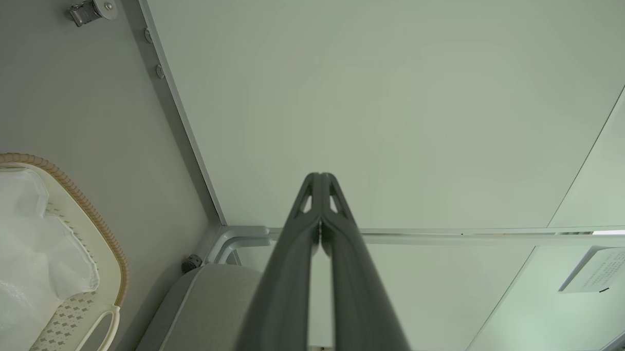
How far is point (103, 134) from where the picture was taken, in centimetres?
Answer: 52.7 cm
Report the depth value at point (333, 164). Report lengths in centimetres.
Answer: 75.0 cm
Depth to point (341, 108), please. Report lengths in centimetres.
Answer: 64.1 cm
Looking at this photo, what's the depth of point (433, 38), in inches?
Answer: 20.3 in
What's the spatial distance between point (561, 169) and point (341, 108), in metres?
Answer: 0.641 m
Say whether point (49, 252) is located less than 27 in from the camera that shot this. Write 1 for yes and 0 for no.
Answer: 1
